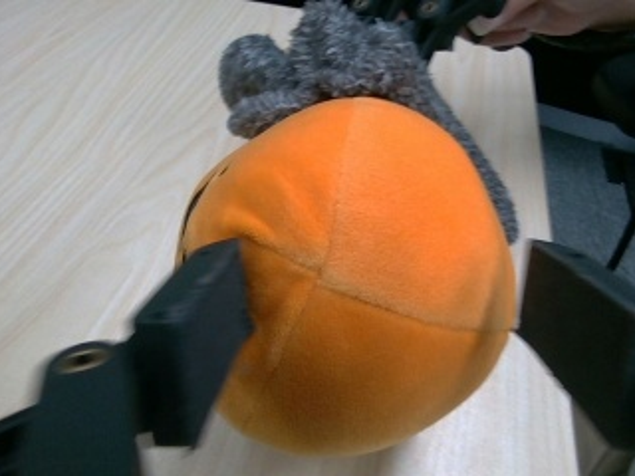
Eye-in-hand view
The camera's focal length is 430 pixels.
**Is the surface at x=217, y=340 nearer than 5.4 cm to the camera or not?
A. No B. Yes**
A

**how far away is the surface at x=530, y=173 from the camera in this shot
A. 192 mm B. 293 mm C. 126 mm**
B

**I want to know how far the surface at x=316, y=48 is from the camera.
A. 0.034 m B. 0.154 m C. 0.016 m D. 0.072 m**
B

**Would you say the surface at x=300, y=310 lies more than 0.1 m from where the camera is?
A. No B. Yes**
A

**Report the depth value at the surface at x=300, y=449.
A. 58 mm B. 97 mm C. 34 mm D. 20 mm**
B

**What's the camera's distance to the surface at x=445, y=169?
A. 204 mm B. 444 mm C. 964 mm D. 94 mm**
D

